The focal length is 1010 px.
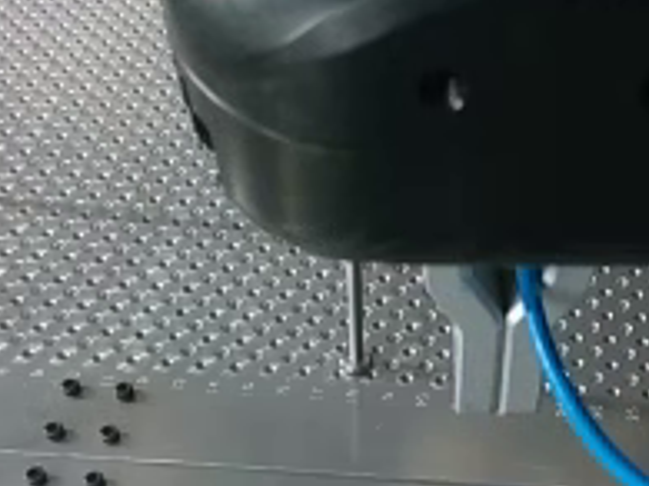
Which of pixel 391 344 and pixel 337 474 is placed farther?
pixel 391 344

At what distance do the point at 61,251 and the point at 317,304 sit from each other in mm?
171

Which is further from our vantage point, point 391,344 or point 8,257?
point 8,257

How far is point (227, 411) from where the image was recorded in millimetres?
569

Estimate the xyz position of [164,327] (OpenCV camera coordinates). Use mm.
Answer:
(-96, 51, 617)

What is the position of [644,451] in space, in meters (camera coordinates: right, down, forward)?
(0.175, 0.114, 0.536)

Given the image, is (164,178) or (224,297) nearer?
(224,297)

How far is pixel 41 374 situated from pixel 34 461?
6.1 centimetres

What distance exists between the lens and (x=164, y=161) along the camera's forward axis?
2.401ft

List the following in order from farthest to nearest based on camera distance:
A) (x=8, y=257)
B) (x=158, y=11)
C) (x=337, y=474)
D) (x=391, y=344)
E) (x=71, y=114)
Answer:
(x=158, y=11)
(x=71, y=114)
(x=8, y=257)
(x=391, y=344)
(x=337, y=474)

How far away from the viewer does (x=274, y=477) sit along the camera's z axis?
0.536 meters

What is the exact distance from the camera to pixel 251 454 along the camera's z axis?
54.7cm

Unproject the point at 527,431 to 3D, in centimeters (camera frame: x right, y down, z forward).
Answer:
(11.3, 10.4, 54.9)

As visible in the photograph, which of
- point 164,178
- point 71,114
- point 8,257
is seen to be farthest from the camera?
point 71,114

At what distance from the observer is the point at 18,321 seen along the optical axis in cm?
62.6

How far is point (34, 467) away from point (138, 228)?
0.192m

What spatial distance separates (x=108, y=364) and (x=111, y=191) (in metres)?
0.154

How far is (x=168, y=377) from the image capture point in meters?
0.588

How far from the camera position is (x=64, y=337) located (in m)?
0.614

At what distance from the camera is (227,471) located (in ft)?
1.775

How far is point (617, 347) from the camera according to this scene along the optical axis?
1.937ft

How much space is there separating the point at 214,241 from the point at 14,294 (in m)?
0.126

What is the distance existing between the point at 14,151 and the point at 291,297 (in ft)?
0.805
